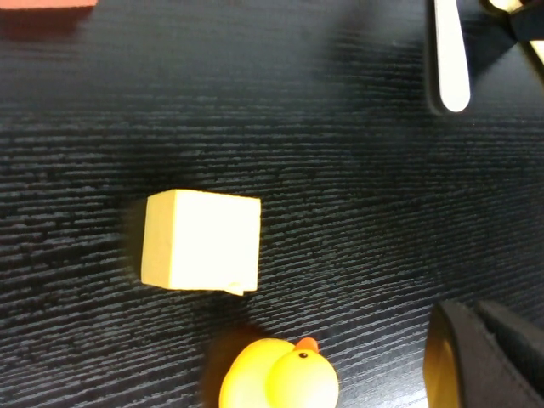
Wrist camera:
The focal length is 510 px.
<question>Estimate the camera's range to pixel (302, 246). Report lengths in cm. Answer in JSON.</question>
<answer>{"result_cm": 25.4}</answer>
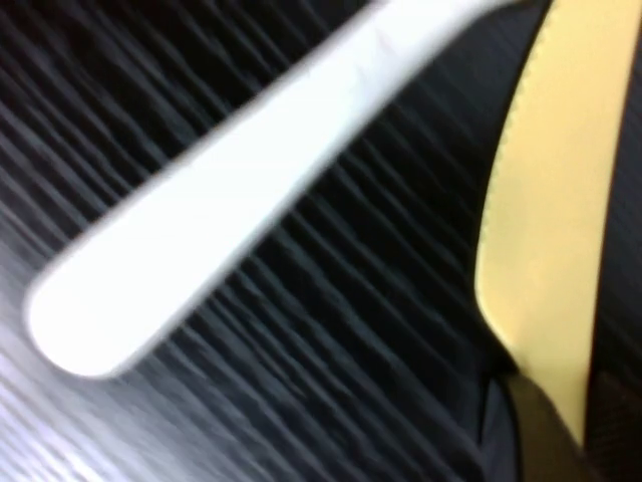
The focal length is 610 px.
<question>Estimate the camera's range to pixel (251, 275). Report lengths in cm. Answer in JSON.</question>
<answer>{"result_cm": 12.5}</answer>
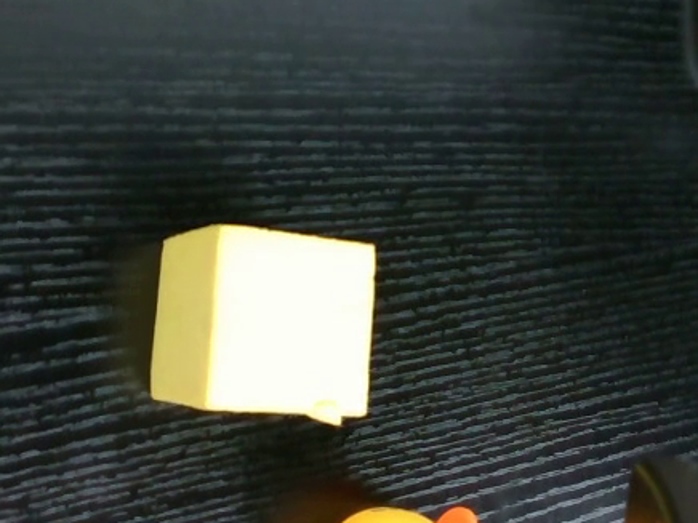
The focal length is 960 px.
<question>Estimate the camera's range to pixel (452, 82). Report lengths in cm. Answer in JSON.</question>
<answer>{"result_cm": 26.5}</answer>
